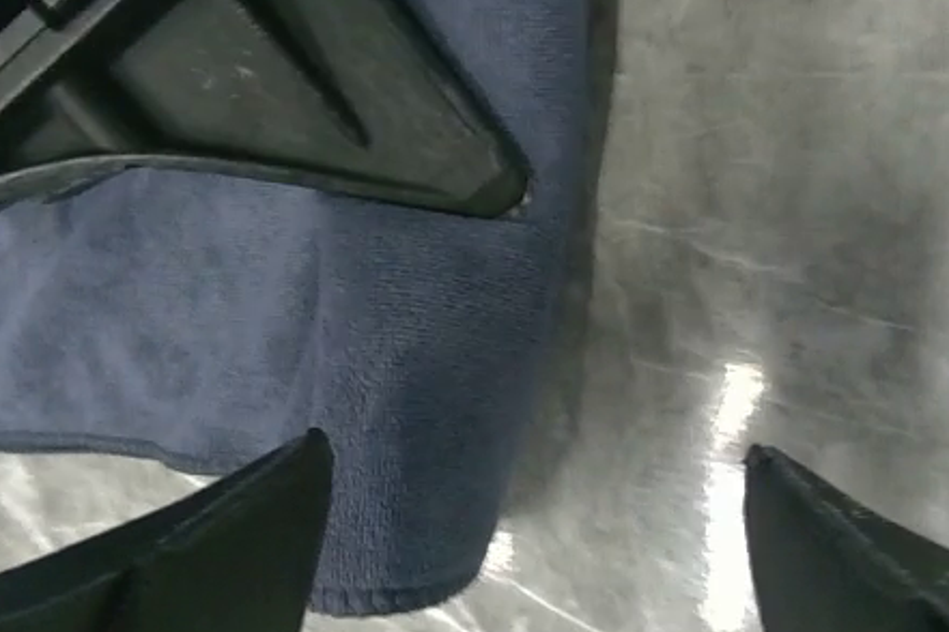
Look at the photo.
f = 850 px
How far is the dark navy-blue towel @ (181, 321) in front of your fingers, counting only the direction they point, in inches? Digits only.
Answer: 3.6
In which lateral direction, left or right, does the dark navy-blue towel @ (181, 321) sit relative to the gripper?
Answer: left
